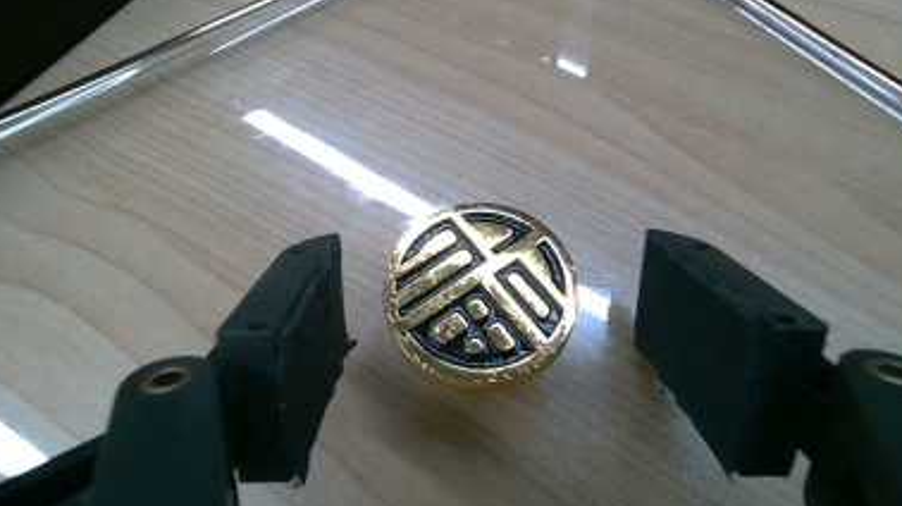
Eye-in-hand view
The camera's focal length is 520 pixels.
- Would a 3 in slot accommodate the gold knob seen at (x=485, y=297) widthwise? (Y/N)
- Y
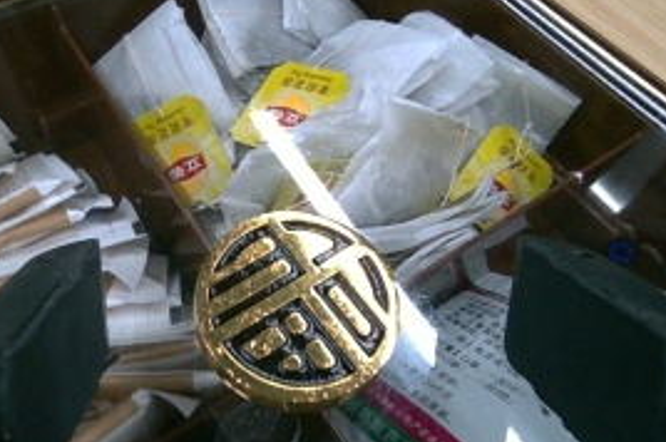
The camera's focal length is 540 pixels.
- Would a 1.7 in slot accommodate the round gold-and-black knob seen at (x=299, y=309) widthwise? (Y/N)
- Y
